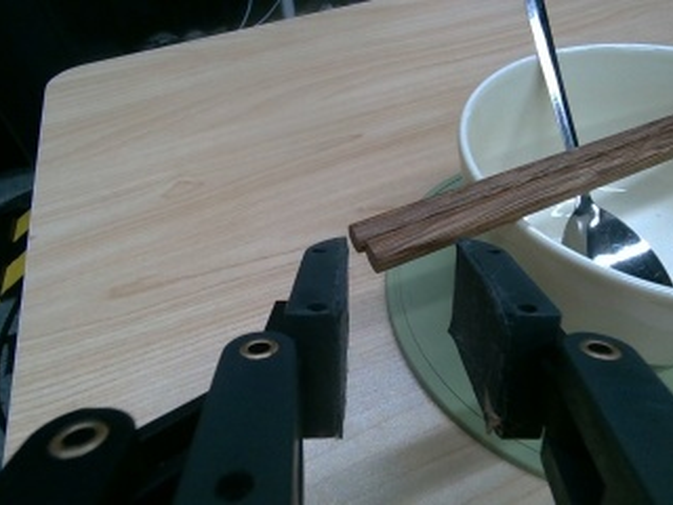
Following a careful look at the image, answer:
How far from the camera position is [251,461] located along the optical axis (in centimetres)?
5.1

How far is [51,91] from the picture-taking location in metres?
0.326

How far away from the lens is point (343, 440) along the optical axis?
151 millimetres

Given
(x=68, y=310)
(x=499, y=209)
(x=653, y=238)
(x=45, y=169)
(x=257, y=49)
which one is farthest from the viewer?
(x=257, y=49)

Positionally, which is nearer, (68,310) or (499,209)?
(499,209)

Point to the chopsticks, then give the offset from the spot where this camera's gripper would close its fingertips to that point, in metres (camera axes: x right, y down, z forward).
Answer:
(543, 179), offset (0.030, -0.023, -0.017)

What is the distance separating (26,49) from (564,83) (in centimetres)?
130.6

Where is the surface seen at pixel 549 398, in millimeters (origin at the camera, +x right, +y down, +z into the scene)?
(34, 23, 71)

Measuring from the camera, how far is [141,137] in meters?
0.279

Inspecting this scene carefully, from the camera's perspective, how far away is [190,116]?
29.0 centimetres

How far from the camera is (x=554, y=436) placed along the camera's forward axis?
2.74 inches

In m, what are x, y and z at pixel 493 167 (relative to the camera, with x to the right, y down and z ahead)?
(0.061, -0.033, 0.175)

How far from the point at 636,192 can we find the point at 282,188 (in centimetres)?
16.2

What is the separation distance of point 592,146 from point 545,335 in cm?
7.4

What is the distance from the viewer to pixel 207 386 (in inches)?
6.67

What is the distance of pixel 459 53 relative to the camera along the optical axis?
31.5 cm

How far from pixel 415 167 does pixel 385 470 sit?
15.1 centimetres

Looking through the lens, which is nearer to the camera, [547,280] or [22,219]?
[547,280]
